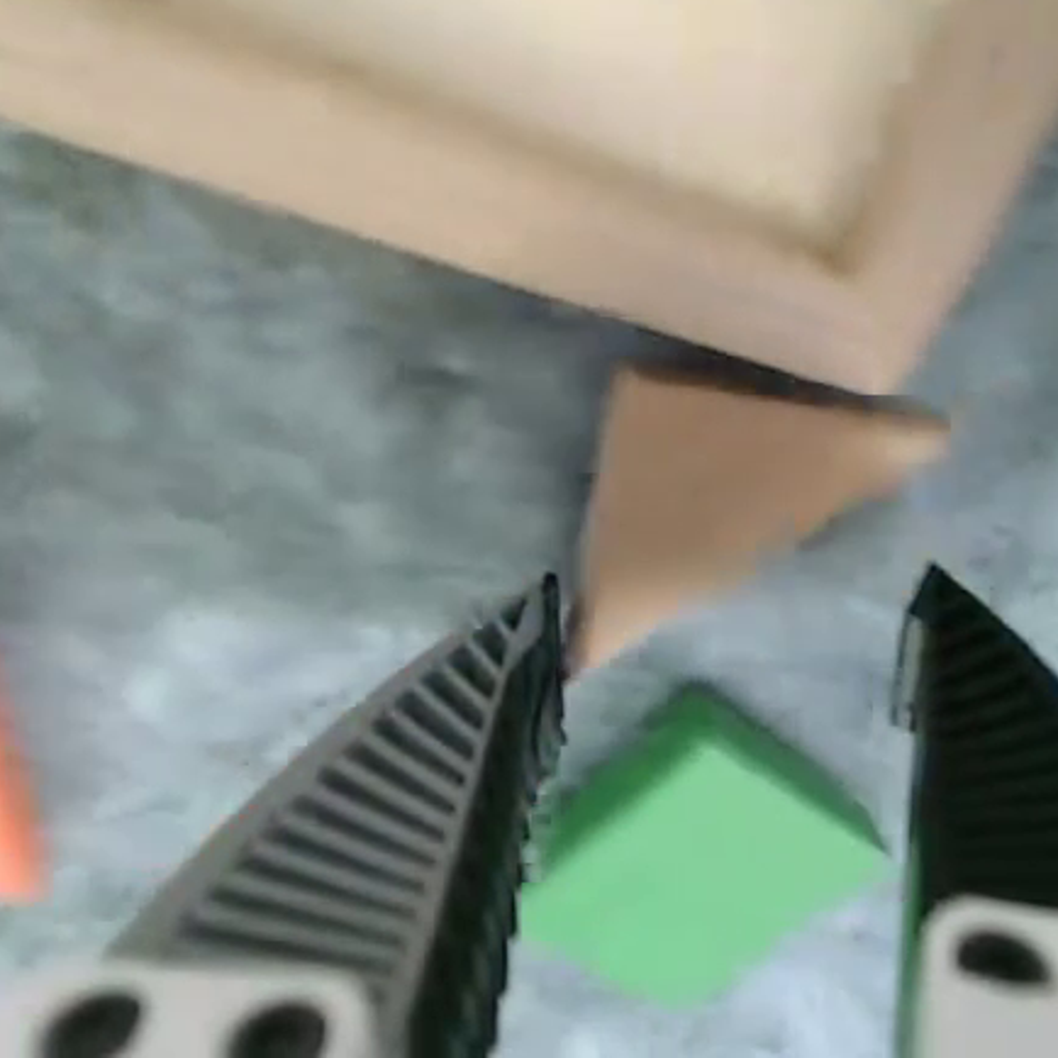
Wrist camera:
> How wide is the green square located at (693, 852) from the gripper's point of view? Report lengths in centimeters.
3.9
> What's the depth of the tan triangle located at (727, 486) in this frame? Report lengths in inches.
4.6
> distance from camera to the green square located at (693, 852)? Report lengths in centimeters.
13.6
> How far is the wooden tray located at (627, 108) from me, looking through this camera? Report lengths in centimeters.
10.5
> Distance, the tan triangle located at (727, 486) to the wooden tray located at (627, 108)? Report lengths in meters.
0.040
